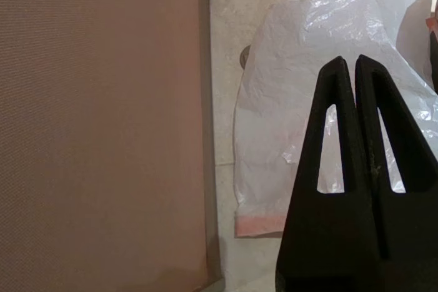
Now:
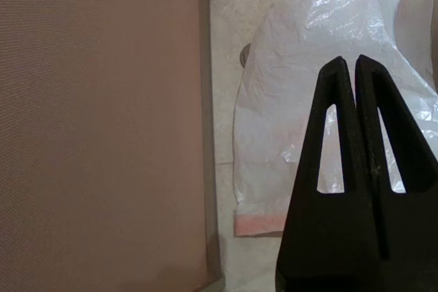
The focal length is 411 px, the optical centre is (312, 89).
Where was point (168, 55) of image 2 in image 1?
[168, 57]
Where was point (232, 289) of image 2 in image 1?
[232, 290]
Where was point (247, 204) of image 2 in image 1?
[248, 205]
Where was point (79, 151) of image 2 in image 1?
[79, 151]
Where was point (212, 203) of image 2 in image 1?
[212, 204]
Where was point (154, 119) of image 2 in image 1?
[154, 119]
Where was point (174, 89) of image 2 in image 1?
[174, 90]
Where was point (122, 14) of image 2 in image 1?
[122, 16]
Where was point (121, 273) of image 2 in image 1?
[121, 273]
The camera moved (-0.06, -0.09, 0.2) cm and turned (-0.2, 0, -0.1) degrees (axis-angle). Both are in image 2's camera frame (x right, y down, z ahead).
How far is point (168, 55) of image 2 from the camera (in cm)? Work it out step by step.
In image 1: (168, 57)
Lens distortion: small
Without the rotation = (168, 57) rotated by (0.2, 0, 0.1) degrees = (168, 55)
Shift in x = 168 - 168 = 0 px, too small to triangulate
Depth ~ 48.2 cm
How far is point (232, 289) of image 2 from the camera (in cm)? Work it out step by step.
In image 1: (232, 290)
Lens distortion: small
Without the rotation = (232, 290) rotated by (0.2, 0, 0.1) degrees = (232, 288)
Shift in y = 288 - 289 = -1 px, too small to triangulate
Depth ~ 61.3 cm
